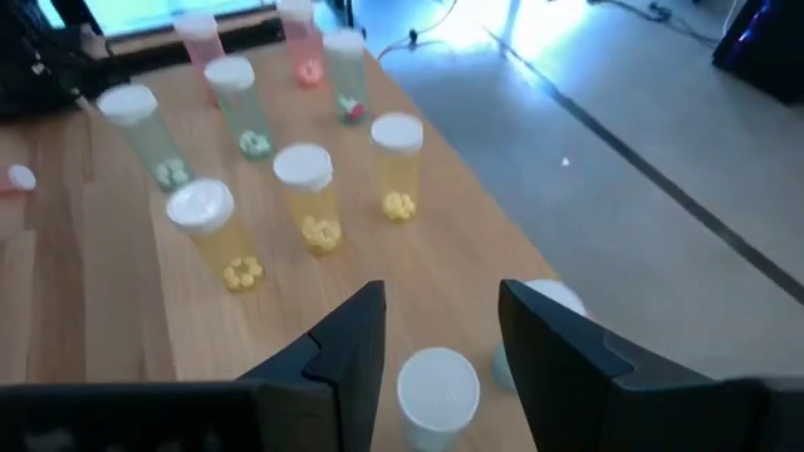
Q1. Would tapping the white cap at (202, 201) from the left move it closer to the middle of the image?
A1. Yes

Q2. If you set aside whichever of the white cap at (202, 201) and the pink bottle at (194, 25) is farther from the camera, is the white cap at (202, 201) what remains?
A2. Yes

